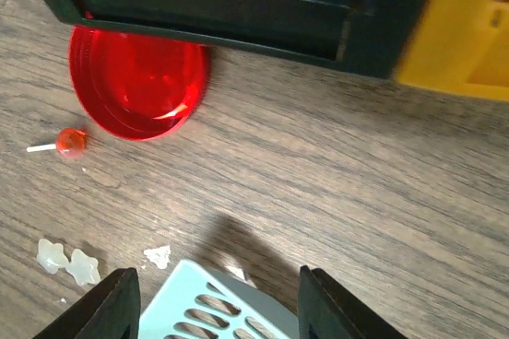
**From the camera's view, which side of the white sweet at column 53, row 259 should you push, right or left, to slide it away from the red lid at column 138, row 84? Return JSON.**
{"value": "right"}

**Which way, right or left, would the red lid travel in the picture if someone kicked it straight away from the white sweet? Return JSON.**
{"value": "right"}

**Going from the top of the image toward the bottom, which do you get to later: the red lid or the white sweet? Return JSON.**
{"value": "the white sweet"}

